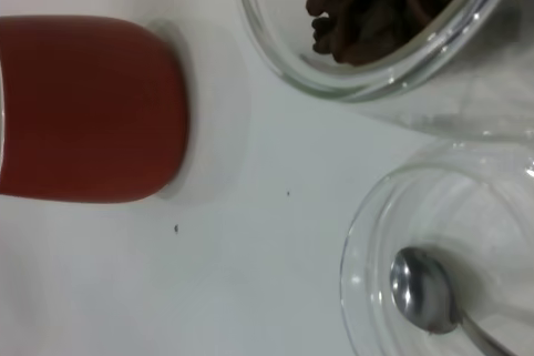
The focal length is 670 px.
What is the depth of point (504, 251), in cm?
19.3
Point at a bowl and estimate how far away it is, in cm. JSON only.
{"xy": [526, 226], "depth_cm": 18.6}
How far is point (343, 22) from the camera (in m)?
0.126
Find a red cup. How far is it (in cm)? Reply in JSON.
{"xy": [79, 110], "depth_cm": 30.0}
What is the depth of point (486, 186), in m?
0.196
